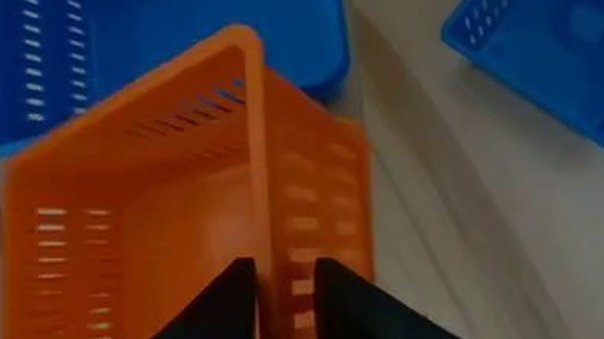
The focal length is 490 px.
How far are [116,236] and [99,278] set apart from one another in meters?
0.020

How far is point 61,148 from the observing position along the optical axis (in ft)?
0.525

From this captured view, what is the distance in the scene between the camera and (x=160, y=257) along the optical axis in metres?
0.198

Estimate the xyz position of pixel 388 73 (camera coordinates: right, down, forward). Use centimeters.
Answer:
(5.9, -6.6, 35.5)

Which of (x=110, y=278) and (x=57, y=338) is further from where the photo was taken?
(x=110, y=278)

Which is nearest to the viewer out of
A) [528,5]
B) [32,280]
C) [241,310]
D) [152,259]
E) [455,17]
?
[241,310]

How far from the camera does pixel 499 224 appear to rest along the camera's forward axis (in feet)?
1.049

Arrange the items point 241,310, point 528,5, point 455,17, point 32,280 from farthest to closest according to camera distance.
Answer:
point 528,5 → point 455,17 → point 32,280 → point 241,310

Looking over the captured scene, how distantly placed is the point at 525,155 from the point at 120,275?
0.823 feet

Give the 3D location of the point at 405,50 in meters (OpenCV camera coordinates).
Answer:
(0.070, -0.081, 0.353)

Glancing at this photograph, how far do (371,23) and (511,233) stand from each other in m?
0.170

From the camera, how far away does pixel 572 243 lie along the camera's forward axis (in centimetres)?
30.6

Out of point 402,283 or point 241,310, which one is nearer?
point 241,310

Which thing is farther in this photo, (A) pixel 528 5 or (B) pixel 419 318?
(A) pixel 528 5

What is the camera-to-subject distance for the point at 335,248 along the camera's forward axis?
131mm

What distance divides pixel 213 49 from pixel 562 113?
0.723 feet

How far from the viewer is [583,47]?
316 millimetres

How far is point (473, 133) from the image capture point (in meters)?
0.332

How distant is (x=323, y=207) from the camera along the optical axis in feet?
0.419

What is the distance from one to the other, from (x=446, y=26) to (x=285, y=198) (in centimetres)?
21.8

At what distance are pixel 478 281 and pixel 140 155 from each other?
23.5 centimetres

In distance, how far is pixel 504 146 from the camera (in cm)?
32.6

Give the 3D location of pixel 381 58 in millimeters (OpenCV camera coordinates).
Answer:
(54, -77, 358)
